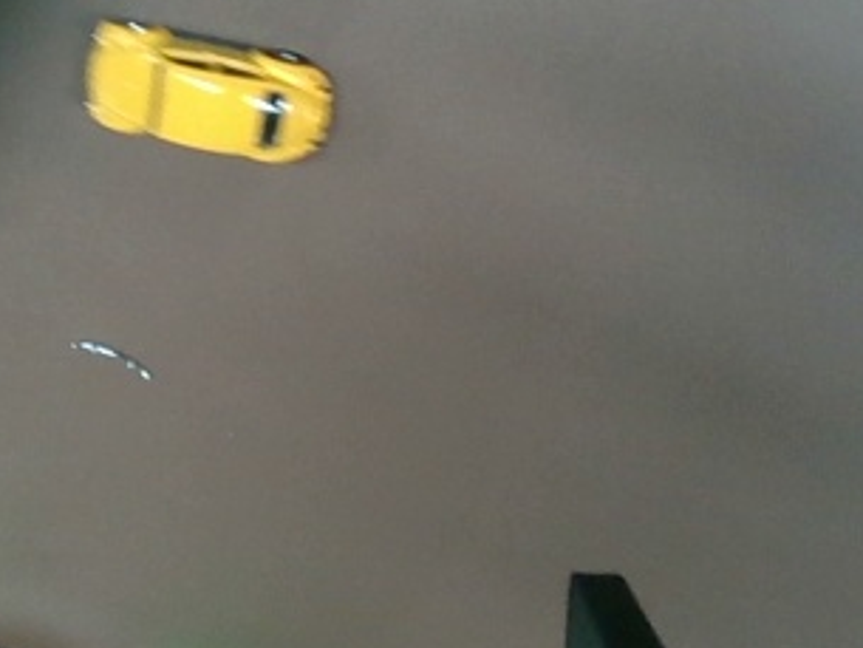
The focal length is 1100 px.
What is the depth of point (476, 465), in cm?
54.8
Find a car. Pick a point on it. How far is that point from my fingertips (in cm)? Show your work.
Where the fingertips would meet: at (245, 633), depth ≈ 16.4 cm
Car: at (176, 86), depth ≈ 48.4 cm
Ahead = object depth - fingertip depth = 48.4 - 16.4 = 32.0 cm
Right of the fingertips ≈ -5.0 cm
Down from the fingertips ≈ -12.1 cm
Total distance = sqrt(ahead^2 + right^2 + down^2) = sqrt(32.0^2 + (-5.0)^2 + (-12.1)^2) = 34.6 cm
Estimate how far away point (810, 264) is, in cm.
48.8
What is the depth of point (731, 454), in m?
0.53
